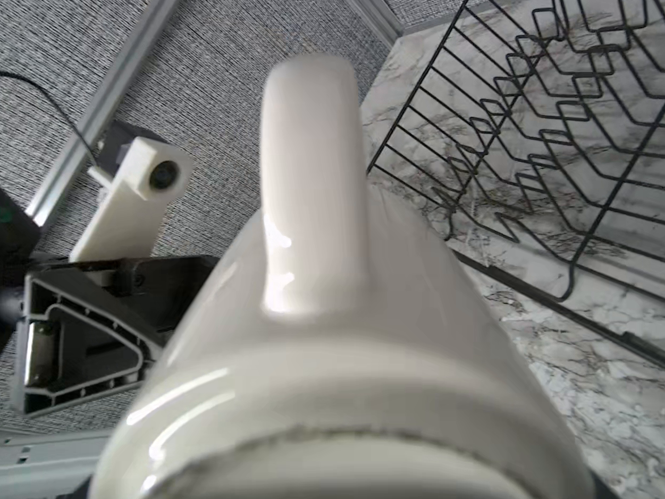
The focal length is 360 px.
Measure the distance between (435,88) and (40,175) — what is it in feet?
2.168

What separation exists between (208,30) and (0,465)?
2.115 ft

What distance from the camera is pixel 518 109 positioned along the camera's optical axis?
432mm

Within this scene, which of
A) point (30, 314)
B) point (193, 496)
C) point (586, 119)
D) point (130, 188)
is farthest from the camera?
point (586, 119)

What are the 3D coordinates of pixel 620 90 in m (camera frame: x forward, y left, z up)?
(0.341, -0.289, 0.149)

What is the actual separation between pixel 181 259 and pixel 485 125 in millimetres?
413

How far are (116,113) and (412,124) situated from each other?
0.508m

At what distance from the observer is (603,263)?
0.300 m

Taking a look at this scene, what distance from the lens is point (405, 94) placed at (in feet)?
2.091

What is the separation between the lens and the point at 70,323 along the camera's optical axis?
18.1 cm

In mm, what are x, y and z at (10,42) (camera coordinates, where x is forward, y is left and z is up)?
(526, 480, 289)

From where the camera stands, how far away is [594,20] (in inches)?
15.51

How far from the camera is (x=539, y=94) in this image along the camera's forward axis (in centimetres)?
41.4

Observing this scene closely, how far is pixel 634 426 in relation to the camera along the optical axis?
251mm

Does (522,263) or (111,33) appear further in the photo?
(111,33)

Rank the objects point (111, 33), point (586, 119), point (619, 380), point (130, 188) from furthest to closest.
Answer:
point (111, 33) → point (586, 119) → point (619, 380) → point (130, 188)

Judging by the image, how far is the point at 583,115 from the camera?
36.1 centimetres

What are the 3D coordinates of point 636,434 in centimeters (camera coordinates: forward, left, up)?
(24.8, -21.0, -11.8)

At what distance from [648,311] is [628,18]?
11.90 inches

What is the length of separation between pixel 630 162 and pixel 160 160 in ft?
1.230

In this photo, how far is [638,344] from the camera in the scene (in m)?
0.261

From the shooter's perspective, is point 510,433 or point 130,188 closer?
point 510,433

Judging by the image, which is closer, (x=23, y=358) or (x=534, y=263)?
(x=23, y=358)
